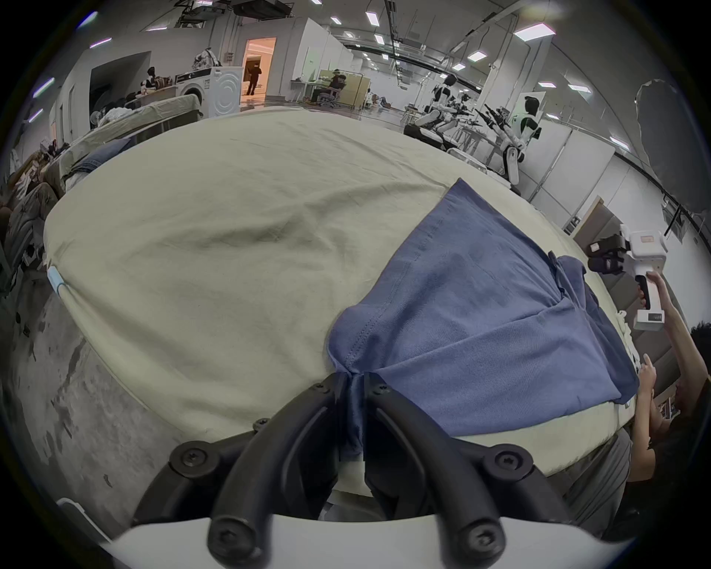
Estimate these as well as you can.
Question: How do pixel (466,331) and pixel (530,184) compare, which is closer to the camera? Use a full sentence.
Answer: In this photo, of pixel (466,331) and pixel (530,184), the one closer to the camera is pixel (466,331).

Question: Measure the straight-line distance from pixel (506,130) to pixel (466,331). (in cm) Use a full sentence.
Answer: distance from pixel (506,130) to pixel (466,331) is roughly 265.1 cm

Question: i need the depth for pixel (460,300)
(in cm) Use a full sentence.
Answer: As far as I can tell, pixel (460,300) is 18.3 cm from the camera.

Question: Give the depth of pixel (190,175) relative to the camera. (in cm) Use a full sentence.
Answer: The z-distance from the camera to pixel (190,175) is 19.5 cm.

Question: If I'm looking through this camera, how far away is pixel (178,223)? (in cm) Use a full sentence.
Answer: Pixel (178,223) lies at roughly 14.0 cm from the camera.

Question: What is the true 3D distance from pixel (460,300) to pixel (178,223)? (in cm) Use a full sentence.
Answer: The real-world distance between pixel (460,300) and pixel (178,223) is approximately 27.1 cm.

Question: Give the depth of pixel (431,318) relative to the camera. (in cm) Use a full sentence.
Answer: Pixel (431,318) sits 16.1 cm from the camera.

